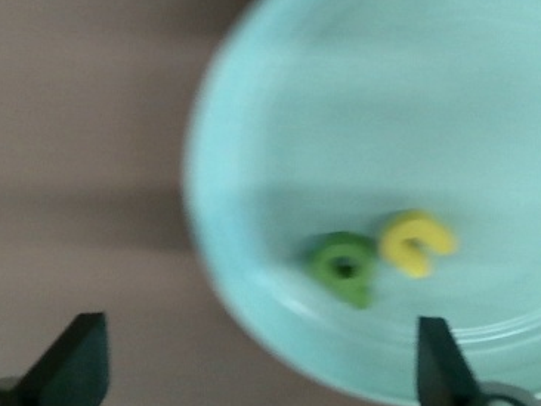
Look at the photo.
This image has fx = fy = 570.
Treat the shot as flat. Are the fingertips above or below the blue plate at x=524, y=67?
In the shot, the fingertips are below the blue plate at x=524, y=67.
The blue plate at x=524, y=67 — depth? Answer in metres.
Approximately 0.202 m.
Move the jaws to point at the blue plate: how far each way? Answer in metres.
About 0.089 m right and 0.076 m up.
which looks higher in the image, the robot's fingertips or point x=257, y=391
In the image, the robot's fingertips appear higher than point x=257, y=391.
